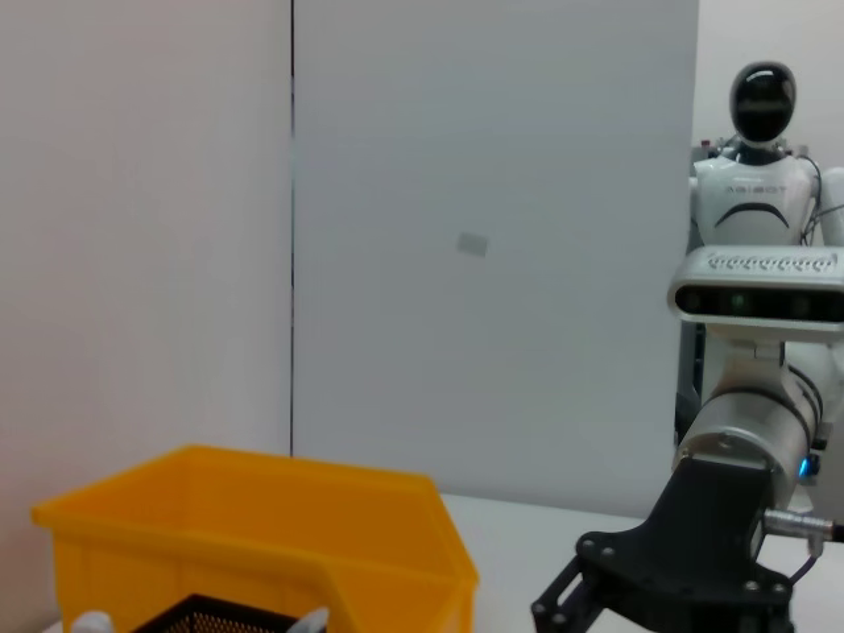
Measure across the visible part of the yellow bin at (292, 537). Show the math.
Actual size ≈ 23.2 cm
Edges: (54, 538), (460, 541)
Apparent size = √((460 − 54)² + (541 − 538)²) = 406 px
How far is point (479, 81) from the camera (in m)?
0.788
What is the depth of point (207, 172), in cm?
70.7
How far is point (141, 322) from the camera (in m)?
0.636
